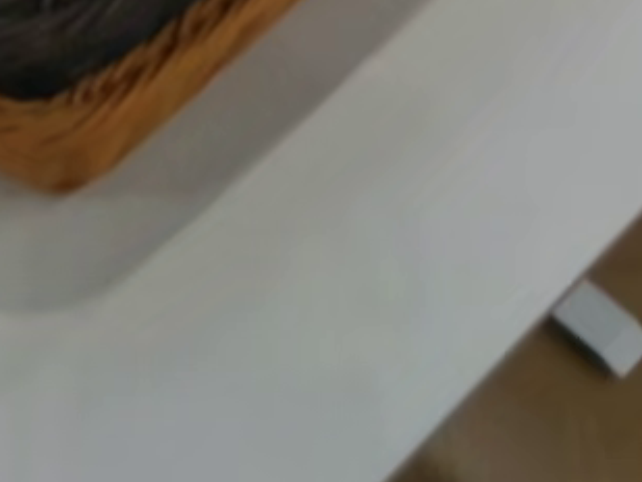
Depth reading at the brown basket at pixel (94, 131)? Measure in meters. 0.387
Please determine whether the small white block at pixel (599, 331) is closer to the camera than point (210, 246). No
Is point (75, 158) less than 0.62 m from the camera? Yes
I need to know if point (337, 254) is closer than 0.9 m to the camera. Yes
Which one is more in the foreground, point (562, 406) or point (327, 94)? point (327, 94)
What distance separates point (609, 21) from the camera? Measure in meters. 0.563
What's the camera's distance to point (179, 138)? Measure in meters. 0.508
